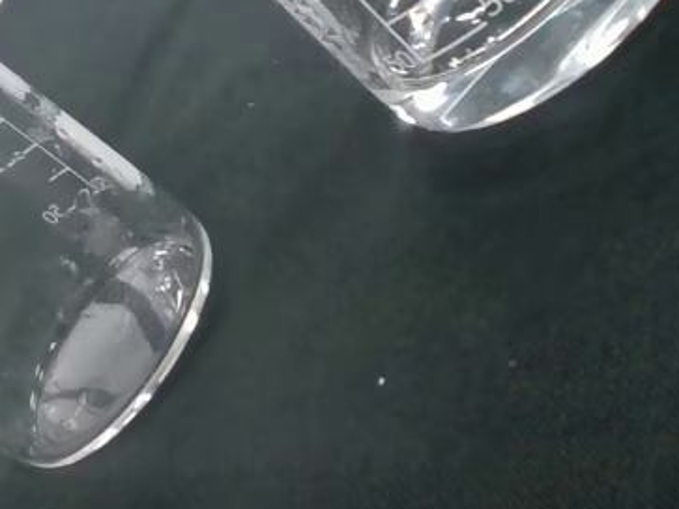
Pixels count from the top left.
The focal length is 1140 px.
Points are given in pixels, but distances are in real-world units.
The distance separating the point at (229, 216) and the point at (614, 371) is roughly 119 millimetres.
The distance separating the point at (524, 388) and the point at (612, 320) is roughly 14 millimetres.
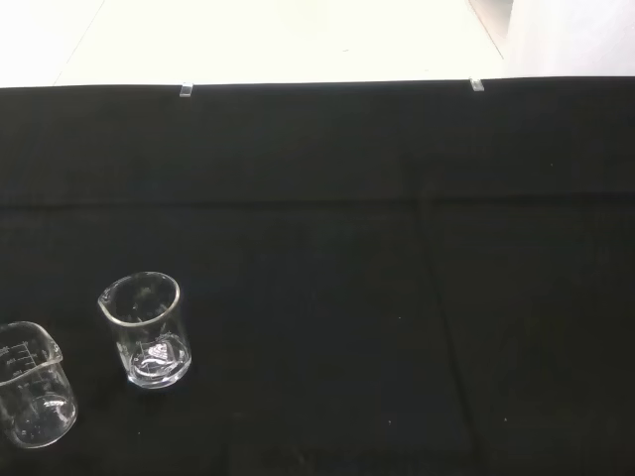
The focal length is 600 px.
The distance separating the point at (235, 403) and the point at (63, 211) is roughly 379 millimetres.
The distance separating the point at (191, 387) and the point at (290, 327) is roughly 119 millimetres.
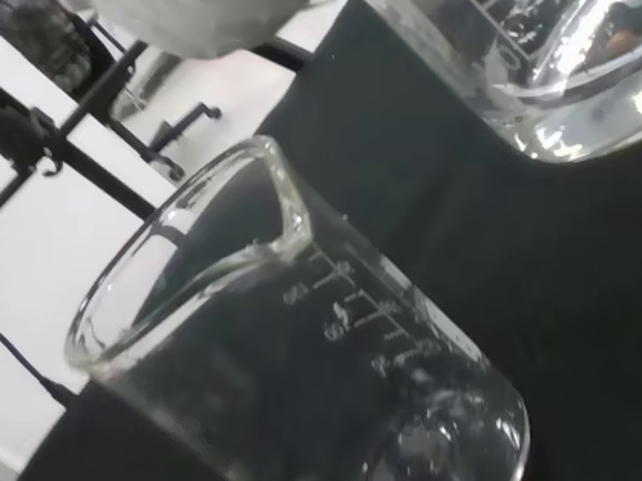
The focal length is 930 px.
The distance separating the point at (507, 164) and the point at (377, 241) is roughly 63 millimetres.
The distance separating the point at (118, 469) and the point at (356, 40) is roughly 314 millimetres.
